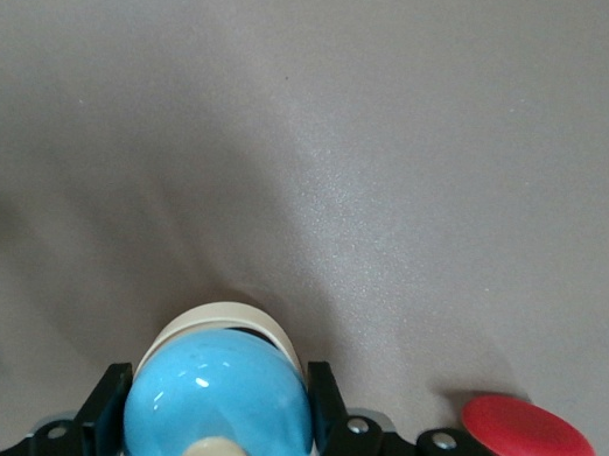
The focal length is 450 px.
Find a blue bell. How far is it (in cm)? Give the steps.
Position in the image: (215, 401)
Edge pixels: (127, 398), (307, 398)
Span in the image = 307 − 127 = 180 px
Actual span ≈ 5.2 cm
Depth = focal length × actual span / span in the image = 450 × 5.2 / 180 = 13.0 cm
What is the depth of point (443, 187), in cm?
15.9
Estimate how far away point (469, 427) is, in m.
0.153
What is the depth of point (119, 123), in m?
0.154
